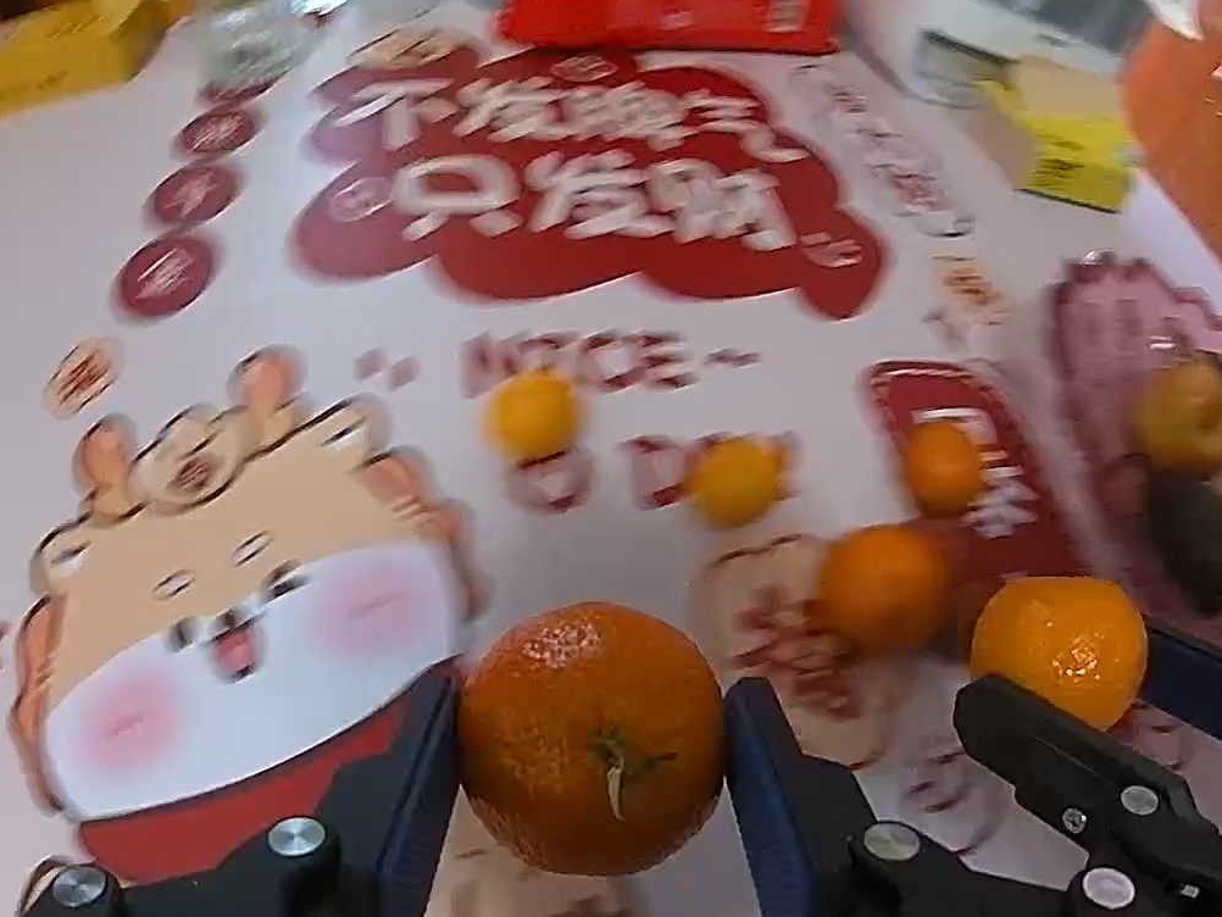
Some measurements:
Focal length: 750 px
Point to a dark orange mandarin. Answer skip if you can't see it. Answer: (593, 735)
